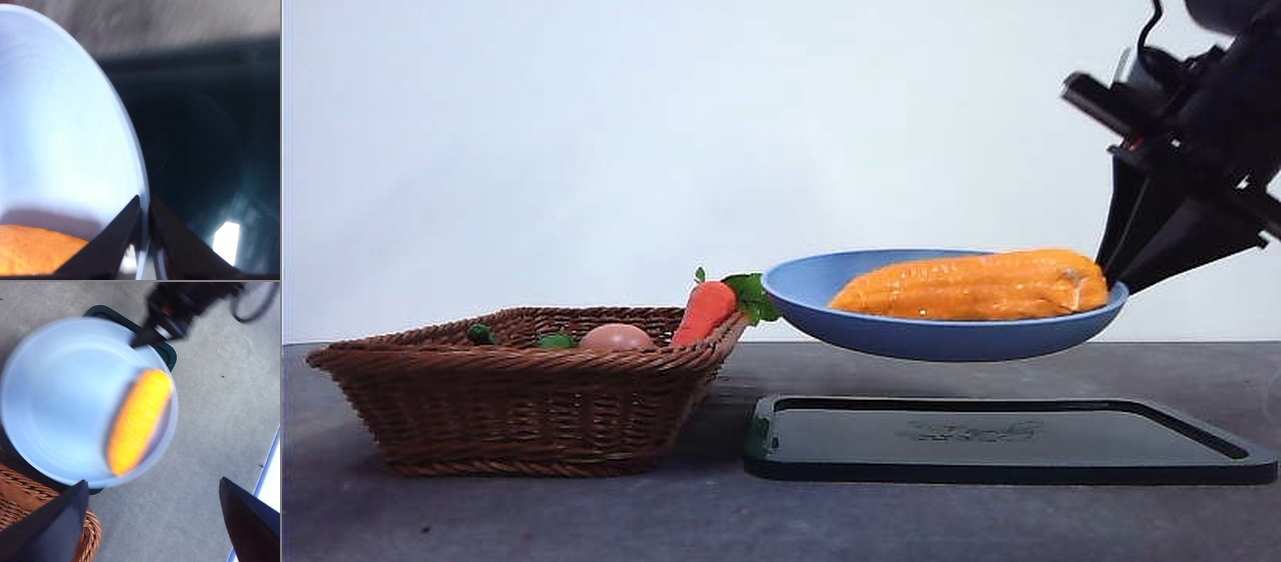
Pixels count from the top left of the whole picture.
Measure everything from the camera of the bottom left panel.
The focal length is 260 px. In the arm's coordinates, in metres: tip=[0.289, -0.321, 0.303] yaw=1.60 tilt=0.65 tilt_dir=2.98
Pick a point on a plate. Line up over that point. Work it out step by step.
Plate: pixel (63, 393)
Where the gripper would land: (129, 494)
Gap right in the image ≈ -0.095 m
Gap up in the image ≈ 0.136 m
Image right, in the arm's axes = (cos(yaw), sin(yaw)) = (cos(1.60), sin(1.60)) = (-0.029, 1.000)
Image up, in the arm's axes = (-sin(yaw), cos(yaw)) = (-1.000, -0.029)
Move = gap right × image right + gap up × image up = -0.095 × (-0.029, 1.000) + 0.136 × (-1.000, -0.029) = (-0.133, -0.099) m
New position = tip + move = (0.289, -0.321) + (-0.133, -0.099) = (0.156, -0.420) m
Distance to move = √((-0.133)² + (-0.099)²) = 0.166 m
Lined up before the move (within 0.02 m)? 0.166 ≥ 0.02, so no
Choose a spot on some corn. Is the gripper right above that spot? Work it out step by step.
Corn: pixel (139, 422)
Where the gripper would land: (129, 494)
Gap right in the image ≈ 0.008 m
Gap up in the image ≈ 0.092 m
Image right, in the arm's axes = (cos(yaw), sin(yaw)) = (cos(1.60), sin(1.60)) = (-0.029, 1.000)
Image up, in the arm's axes = (-sin(yaw), cos(yaw)) = (-1.000, -0.029)
Move = gap right × image right + gap up × image up = 0.008 × (-0.029, 1.000) + 0.092 × (-1.000, -0.029) = (-0.092, 0.005) m
New position = tip + move = (0.289, -0.321) + (-0.092, 0.005) = (0.197, -0.316) m
Distance to move = √((-0.092)² + 0.005²) = 0.092 m
Lined up (within 0.02 m)? 0.092 ≥ 0.02, so no
